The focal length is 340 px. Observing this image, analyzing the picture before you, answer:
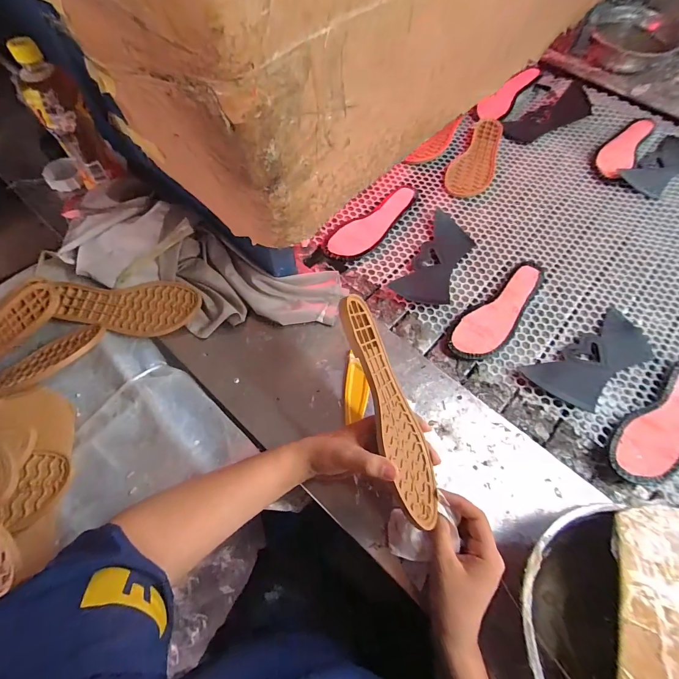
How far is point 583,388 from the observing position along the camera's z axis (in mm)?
491

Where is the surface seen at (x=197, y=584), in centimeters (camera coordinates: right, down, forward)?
(-24.7, 42.5, 59.6)

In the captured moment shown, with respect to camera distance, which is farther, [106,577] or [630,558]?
[630,558]

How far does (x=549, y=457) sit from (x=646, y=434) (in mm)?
133

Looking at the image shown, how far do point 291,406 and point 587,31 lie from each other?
3.623 ft

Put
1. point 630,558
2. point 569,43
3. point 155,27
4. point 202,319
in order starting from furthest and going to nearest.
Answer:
1. point 569,43
2. point 202,319
3. point 630,558
4. point 155,27

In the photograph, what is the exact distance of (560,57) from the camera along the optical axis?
2.787 ft

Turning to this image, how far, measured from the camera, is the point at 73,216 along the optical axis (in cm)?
54.1

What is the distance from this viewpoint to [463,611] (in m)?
0.308

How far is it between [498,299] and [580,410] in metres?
0.196

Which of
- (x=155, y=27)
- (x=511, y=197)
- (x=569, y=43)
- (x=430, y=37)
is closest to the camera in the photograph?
(x=155, y=27)

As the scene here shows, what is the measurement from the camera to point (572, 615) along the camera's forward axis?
34.1 centimetres

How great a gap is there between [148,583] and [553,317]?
2.010 ft

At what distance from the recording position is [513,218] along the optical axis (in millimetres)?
647

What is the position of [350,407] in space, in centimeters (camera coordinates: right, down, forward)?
(1.4, 8.8, 44.6)

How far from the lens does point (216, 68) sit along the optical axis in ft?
0.850

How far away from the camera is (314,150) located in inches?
14.41

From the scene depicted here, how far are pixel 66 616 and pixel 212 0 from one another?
41.5 cm

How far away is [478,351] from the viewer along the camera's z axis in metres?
0.511

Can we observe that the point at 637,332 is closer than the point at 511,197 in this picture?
Yes

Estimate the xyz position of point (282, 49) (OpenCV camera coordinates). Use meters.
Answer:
(-0.045, -0.230, 0.272)

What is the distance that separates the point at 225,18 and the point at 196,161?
185 millimetres

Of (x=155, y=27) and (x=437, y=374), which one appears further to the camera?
(x=437, y=374)
